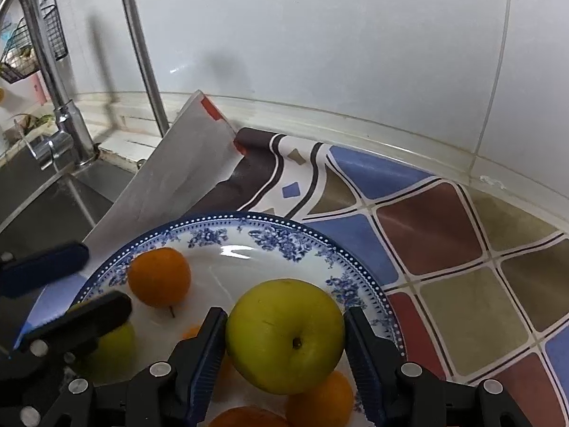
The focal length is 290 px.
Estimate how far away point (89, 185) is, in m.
0.327
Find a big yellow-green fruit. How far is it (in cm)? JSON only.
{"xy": [284, 331], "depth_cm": 9.1}
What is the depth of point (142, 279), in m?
0.155
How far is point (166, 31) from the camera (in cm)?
24.3
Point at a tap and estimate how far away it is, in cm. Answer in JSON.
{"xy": [72, 135], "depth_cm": 32.9}
